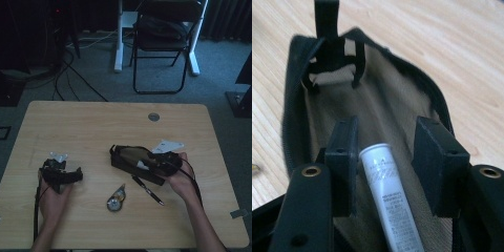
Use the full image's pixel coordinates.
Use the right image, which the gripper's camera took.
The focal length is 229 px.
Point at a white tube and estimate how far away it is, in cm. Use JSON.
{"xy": [386, 197], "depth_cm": 15.1}
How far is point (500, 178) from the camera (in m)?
0.07
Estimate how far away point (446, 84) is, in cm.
24.3
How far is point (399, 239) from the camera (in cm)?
14.0
